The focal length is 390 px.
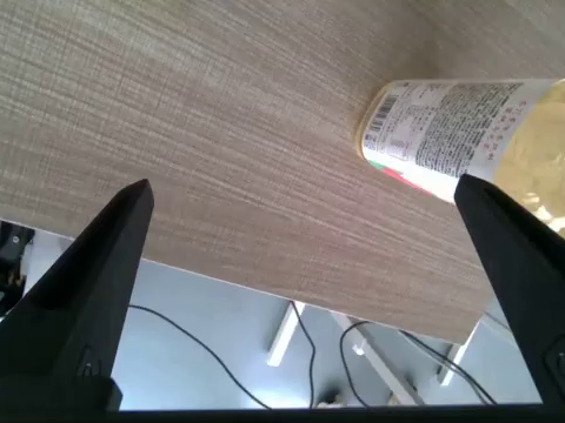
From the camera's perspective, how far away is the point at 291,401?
1.280m

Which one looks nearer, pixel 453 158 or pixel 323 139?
pixel 453 158

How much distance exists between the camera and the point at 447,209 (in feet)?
1.066

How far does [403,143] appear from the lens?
0.229 metres

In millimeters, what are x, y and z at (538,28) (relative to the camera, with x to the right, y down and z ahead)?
(194, -139, 294)

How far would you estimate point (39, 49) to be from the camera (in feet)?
0.654

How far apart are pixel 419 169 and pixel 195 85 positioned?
0.141 m

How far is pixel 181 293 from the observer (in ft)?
3.379

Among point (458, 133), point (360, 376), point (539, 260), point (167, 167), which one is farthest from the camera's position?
point (360, 376)

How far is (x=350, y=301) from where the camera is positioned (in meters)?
0.323

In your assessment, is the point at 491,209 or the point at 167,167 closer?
the point at 491,209

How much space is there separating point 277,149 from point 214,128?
0.145 ft

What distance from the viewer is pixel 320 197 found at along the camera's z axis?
282mm

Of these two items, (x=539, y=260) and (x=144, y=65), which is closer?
(x=539, y=260)

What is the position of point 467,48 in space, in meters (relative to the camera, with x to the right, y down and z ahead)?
(0.134, -0.119, 0.281)

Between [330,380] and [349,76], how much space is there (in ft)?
4.065

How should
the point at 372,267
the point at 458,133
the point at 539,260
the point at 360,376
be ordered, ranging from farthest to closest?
the point at 360,376, the point at 372,267, the point at 458,133, the point at 539,260

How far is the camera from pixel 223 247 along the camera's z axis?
0.269 metres

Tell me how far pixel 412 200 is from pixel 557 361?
238 mm

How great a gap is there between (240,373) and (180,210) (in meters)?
1.045

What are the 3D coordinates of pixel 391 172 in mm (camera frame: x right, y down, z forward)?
(72, -26, 256)

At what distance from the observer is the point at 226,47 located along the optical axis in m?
0.229

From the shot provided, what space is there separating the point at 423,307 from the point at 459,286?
4.1cm
